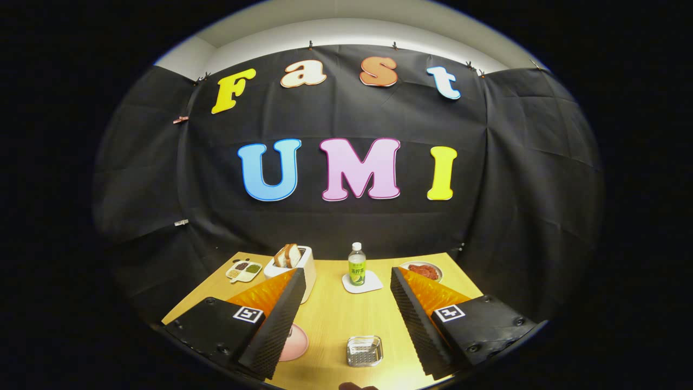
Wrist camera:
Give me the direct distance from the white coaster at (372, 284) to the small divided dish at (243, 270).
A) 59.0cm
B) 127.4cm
A) 59.0cm
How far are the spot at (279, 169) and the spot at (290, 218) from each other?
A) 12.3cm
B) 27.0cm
B) 27.0cm
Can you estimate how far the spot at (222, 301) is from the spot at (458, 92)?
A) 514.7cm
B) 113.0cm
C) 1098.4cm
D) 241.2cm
B) 113.0cm
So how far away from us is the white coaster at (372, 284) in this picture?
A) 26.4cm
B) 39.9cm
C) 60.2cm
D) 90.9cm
C) 60.2cm
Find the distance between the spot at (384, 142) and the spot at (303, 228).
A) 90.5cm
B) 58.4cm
B) 58.4cm
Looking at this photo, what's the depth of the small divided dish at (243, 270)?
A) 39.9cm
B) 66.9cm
B) 66.9cm
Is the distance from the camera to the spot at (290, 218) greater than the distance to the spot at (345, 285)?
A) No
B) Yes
B) Yes
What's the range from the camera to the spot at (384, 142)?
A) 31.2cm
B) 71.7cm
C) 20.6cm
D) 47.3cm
B) 71.7cm
